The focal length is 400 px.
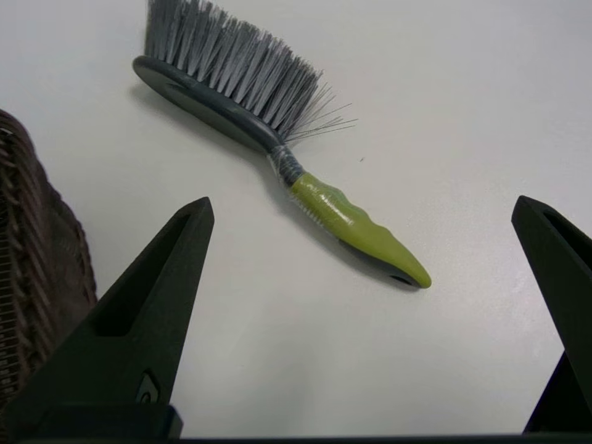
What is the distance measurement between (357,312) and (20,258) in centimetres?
19.9

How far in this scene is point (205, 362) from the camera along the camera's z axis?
11.08 inches

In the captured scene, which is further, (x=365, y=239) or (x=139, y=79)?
(x=139, y=79)

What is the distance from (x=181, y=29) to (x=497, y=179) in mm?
262

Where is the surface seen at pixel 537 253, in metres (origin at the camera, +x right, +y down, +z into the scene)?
(0.065, 0.008, 0.101)

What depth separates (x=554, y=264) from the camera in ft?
0.30

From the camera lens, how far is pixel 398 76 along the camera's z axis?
0.33m

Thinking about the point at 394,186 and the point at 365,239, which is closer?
the point at 365,239

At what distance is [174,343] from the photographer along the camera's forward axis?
9.1 cm

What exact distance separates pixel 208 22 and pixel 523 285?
0.30 m

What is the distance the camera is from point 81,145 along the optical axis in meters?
0.34

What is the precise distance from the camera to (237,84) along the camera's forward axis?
0.30 metres

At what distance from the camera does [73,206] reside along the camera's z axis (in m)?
0.33

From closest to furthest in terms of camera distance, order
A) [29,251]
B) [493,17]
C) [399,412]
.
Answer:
[29,251]
[399,412]
[493,17]

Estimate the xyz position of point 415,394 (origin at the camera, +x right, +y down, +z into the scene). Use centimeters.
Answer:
(8.1, 11.7, 25.9)

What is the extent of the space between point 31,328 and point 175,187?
145 mm

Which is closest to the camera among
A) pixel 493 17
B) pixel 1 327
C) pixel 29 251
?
pixel 29 251

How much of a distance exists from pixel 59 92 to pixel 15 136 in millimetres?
156

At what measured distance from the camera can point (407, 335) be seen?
0.886 ft

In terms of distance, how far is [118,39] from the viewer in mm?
371

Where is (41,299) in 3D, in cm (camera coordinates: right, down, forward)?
(-12.5, 3.8, 20.9)

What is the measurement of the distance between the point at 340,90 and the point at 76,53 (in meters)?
0.23

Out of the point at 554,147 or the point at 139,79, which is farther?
the point at 139,79
